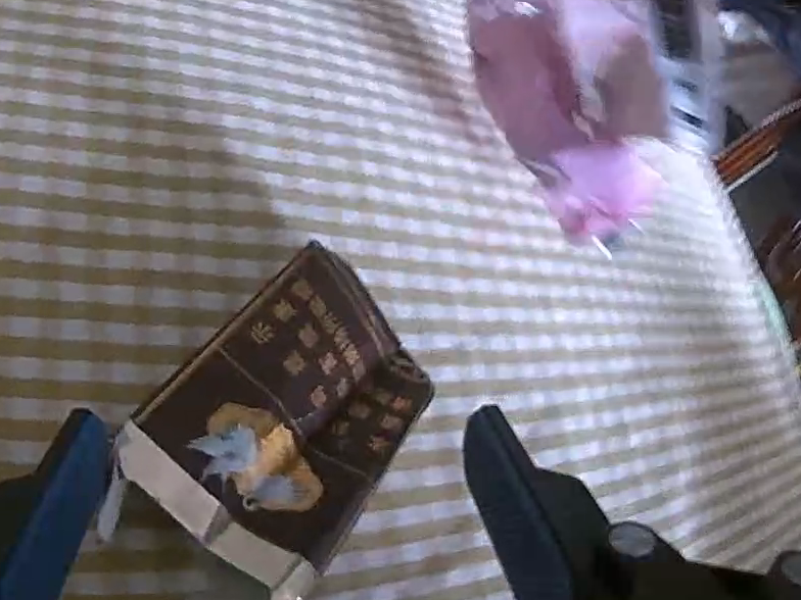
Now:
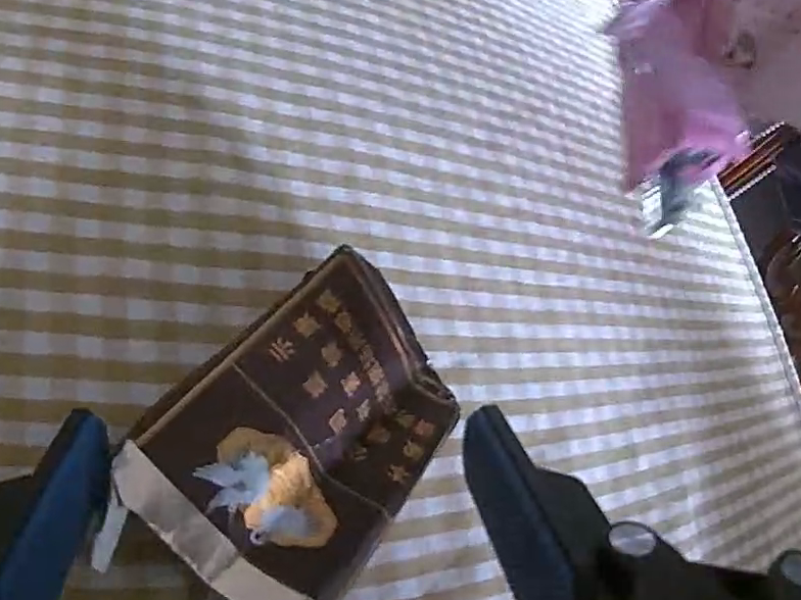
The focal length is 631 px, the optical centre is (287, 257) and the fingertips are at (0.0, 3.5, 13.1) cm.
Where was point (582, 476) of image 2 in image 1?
[576, 454]
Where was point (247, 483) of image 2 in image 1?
[237, 452]
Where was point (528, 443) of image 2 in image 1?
[524, 426]
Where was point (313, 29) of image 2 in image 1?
[319, 33]
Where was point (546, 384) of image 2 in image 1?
[540, 365]
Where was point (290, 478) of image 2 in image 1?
[277, 448]
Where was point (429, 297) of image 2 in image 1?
[428, 284]
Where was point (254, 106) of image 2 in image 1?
[265, 109]
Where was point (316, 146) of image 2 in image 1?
[323, 145]
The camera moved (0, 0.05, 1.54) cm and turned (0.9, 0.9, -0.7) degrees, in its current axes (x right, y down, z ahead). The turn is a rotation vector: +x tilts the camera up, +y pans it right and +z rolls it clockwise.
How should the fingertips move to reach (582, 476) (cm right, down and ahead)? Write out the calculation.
Same point in image 1: (576, 454)
Lens distortion: too large to triangulate
Depth by eye ≈ 17.7 cm
Right of the camera ≈ 9.4 cm
Down from the camera ≈ 7.0 cm
From the fingertips = (right, down, depth) - fingertips = (9.4, 7.0, 17.7) - (0.0, 3.5, 13.1) = (9.4, 3.5, 4.6) cm
Would closing now pinch that exact spot? no
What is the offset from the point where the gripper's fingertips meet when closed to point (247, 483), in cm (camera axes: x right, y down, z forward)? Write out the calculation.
Same point in image 1: (237, 452)
Lens distortion: too large to triangulate
Depth by eye ≈ 11.1 cm
Right of the camera ≈ -0.7 cm
Down from the camera ≈ 4.2 cm
From the fingertips = (right, down, depth) - fingertips = (-0.7, 4.2, 11.1) - (0.0, 3.5, 13.1) = (-0.7, 0.7, -2.0) cm
Would closing now pinch that exact spot? yes
